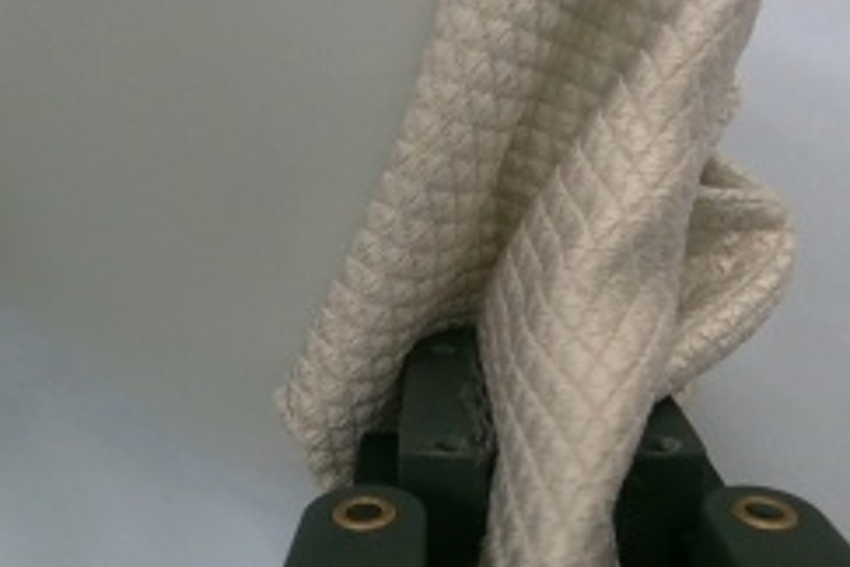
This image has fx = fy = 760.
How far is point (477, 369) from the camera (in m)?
0.092
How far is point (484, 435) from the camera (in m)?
0.082
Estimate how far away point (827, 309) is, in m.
0.138
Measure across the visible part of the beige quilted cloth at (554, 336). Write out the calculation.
Real span ≈ 4.4 cm
Endpoints: (336, 273), (692, 377)
Apparent span = √((692 - 336)² + (377 - 273)²) = 371 px
